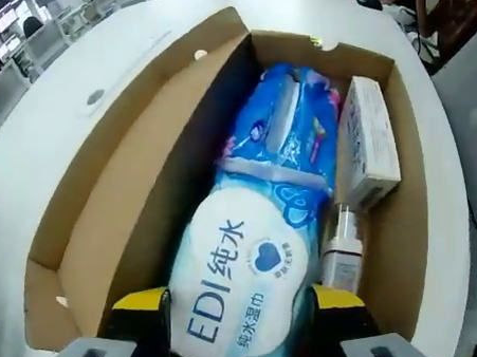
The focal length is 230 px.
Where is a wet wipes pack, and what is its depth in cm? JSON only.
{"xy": [246, 262], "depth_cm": 12.0}
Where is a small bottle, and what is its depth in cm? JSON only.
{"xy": [343, 255], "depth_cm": 14.4}
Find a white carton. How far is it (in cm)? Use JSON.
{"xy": [370, 172], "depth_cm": 13.3}
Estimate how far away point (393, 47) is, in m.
0.305
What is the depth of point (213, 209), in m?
0.137
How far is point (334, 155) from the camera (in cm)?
17.5
